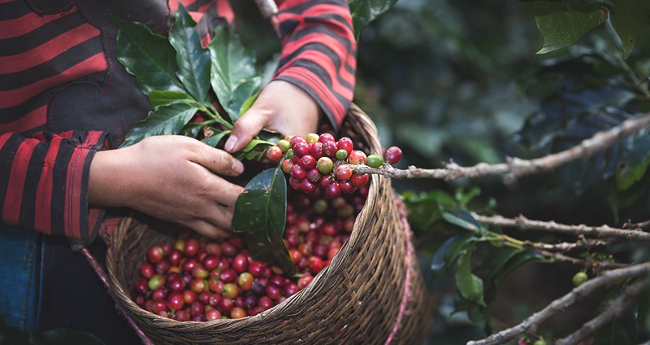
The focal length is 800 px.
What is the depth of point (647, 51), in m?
1.03
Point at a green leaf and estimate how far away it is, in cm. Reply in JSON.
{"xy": [264, 218], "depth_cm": 76.9}
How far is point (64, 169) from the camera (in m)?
0.74
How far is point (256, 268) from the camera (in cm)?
83.8
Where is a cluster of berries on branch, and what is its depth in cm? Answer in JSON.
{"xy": [327, 162], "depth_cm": 70.7}
